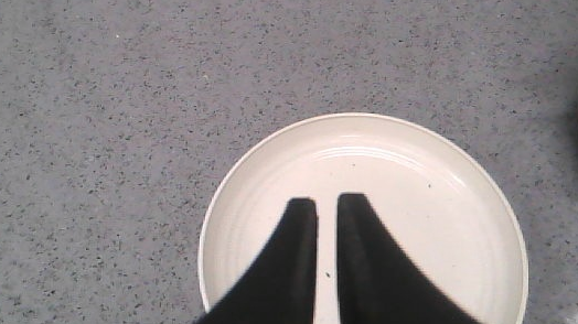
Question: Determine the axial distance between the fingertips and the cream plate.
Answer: Approx. 21.5 cm.

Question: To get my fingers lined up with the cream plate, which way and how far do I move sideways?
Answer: 7.8 cm to the right, approximately.

